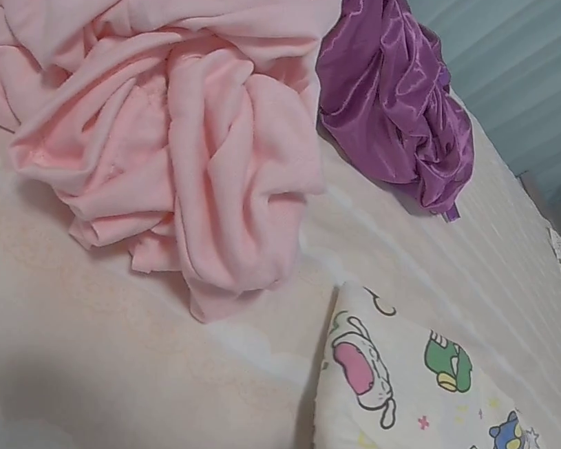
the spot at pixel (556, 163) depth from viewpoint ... 59.5 in
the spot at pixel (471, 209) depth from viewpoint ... 21.3 in
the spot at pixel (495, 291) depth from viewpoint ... 17.3 in
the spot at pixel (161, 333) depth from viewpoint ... 5.3 in
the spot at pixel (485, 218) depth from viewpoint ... 22.9 in
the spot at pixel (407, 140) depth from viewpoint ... 11.8 in
